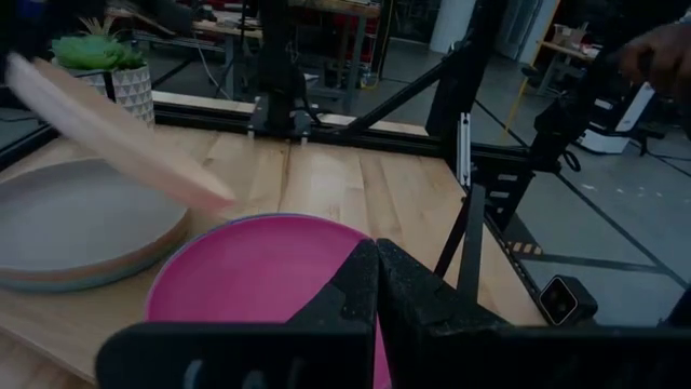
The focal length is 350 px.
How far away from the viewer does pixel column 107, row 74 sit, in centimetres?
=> 38.9
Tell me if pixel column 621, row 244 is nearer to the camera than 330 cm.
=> yes
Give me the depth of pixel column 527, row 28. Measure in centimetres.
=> 509.7
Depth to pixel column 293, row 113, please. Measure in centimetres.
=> 75.7
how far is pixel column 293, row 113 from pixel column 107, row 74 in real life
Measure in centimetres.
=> 40.0
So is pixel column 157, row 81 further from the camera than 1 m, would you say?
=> yes
